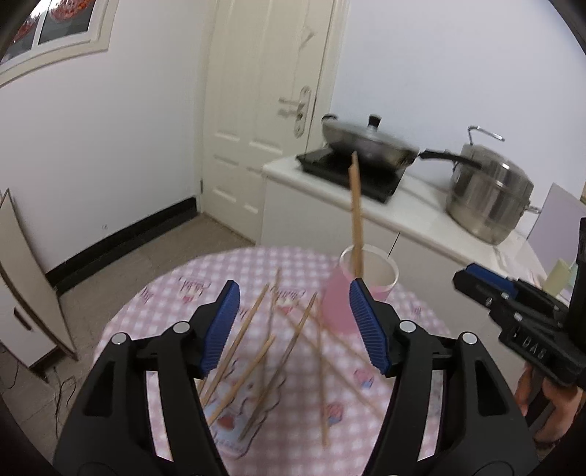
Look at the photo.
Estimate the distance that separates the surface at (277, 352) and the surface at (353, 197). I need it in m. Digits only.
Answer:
0.230
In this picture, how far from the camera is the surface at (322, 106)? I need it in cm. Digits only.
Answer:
91.3
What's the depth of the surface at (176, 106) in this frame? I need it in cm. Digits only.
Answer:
120.5
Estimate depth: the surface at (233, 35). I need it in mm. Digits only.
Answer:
949
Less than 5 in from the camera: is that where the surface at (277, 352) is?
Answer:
No
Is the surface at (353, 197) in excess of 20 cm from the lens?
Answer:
Yes
